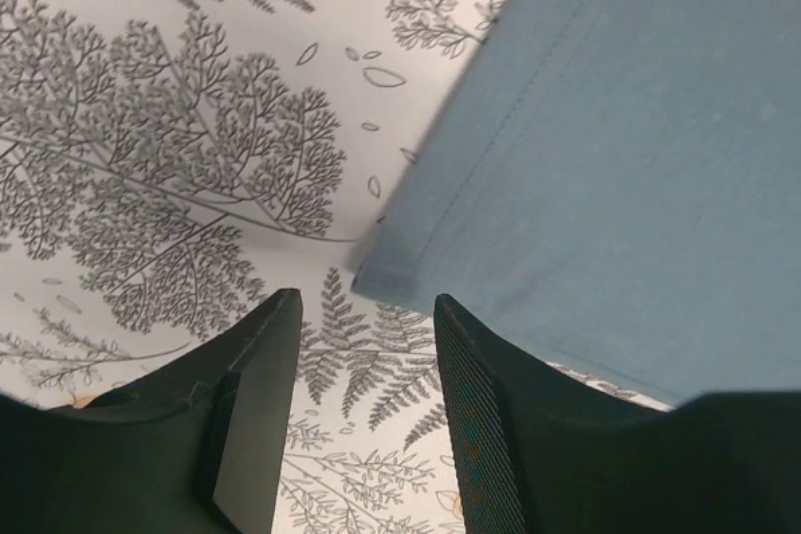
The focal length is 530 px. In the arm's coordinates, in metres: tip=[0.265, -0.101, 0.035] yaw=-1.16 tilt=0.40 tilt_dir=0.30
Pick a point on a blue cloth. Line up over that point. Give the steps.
Blue cloth: pixel (603, 196)
Where the gripper would land: (360, 264)
Gap right in the picture ≈ 0.074 m
Gap up in the picture ≈ 0.024 m
Picture right, in the arm's axes = (cos(yaw), sin(yaw)) = (cos(-1.16), sin(-1.16)) = (0.399, -0.917)
Picture up, in the arm's axes = (-sin(yaw), cos(yaw)) = (0.917, 0.399)
Move = gap right × picture right + gap up × picture up = 0.074 × (0.399, -0.917) + 0.024 × (0.917, 0.399) = (0.052, -0.058) m
Target = tip + move = (0.265, -0.101) + (0.052, -0.058) = (0.317, -0.159) m
Length of the move = √(0.052² + (-0.058)²) = 0.078 m
Lined up already (within 0.02 m)? 0.078 ≥ 0.02, so no
